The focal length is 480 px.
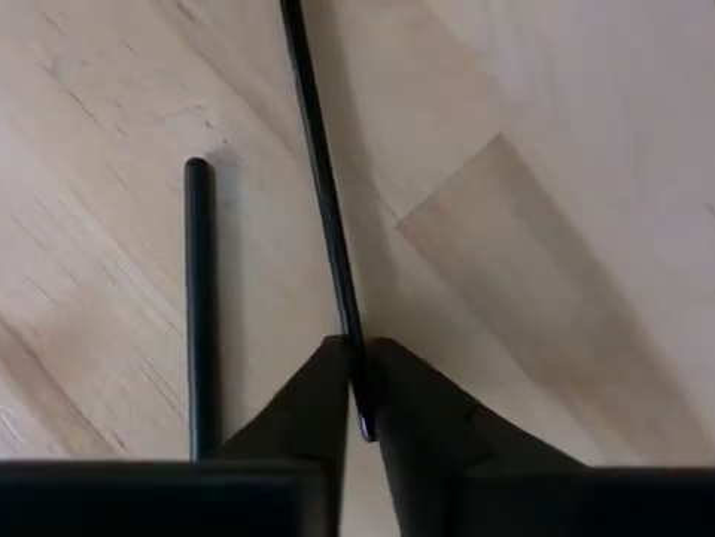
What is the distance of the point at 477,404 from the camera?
7.0cm

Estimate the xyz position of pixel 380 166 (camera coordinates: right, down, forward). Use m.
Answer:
(0.004, -0.018, 0.085)

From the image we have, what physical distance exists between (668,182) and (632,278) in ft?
0.057

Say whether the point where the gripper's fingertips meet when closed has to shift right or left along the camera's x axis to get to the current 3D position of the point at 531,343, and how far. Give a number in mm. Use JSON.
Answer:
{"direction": "right", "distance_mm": 29}

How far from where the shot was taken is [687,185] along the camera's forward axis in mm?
86

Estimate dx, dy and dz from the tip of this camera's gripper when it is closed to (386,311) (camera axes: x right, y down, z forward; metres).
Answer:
(0.003, -0.012, -0.022)

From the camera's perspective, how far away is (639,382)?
0.090 m

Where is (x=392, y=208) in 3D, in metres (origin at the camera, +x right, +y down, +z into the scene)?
(0.006, -0.011, 0.086)

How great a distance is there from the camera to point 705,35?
3.30 inches

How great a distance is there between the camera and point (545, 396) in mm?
90

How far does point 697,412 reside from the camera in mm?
91

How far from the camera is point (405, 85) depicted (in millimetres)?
84

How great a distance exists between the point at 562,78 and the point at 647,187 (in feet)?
0.078

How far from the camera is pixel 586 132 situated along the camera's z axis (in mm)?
85

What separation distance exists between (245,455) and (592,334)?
0.214 feet

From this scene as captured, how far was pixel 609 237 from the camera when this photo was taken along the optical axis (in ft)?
0.285

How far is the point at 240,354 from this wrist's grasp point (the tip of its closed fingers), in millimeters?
31

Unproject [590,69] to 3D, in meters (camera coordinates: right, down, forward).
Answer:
(0.039, -0.033, 0.084)

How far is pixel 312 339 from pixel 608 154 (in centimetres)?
6.2

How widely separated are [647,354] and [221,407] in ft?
0.260

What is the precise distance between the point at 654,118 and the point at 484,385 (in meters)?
0.054
